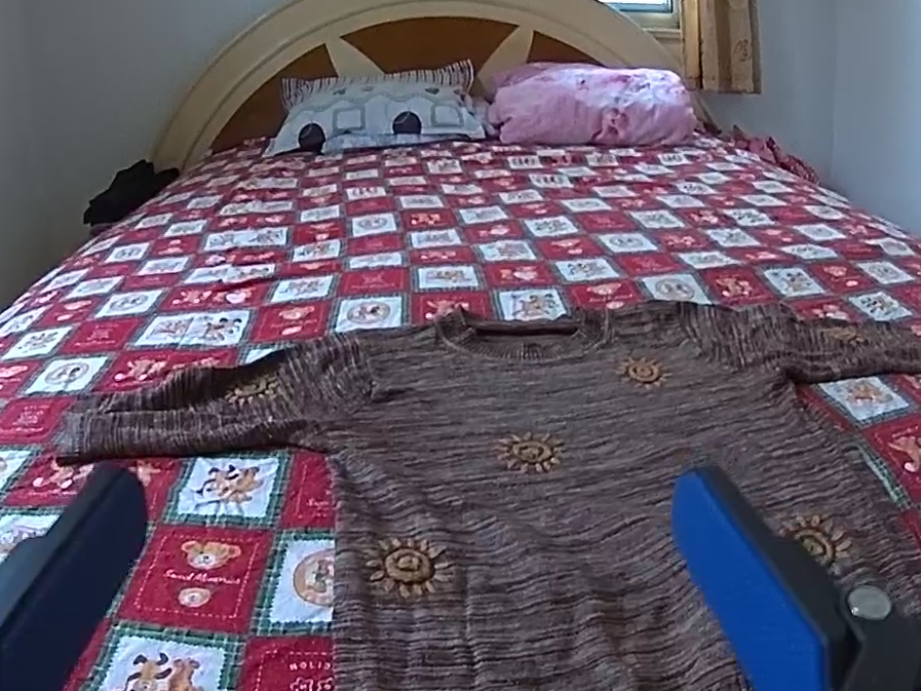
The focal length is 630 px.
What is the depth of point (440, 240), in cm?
97.2
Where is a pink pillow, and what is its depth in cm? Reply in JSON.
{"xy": [540, 102], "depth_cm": 160.8}
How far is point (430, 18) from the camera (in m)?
1.838
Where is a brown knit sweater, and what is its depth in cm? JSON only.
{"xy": [529, 653], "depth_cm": 29.7}
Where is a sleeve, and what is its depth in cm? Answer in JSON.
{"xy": [283, 398], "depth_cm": 56.8}
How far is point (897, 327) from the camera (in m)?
0.571
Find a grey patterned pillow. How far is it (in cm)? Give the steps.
Position in the image: (347, 116)
Opposite edges: (285, 123), (473, 104)
Size in the image = sqrt((473 - 285)**2 + (123 - 104)**2) = 189 px
Real size ~ 53.4 cm
Depth = focal length * real size / size in the image = 630 * 53.4 / 189 = 178.0 cm
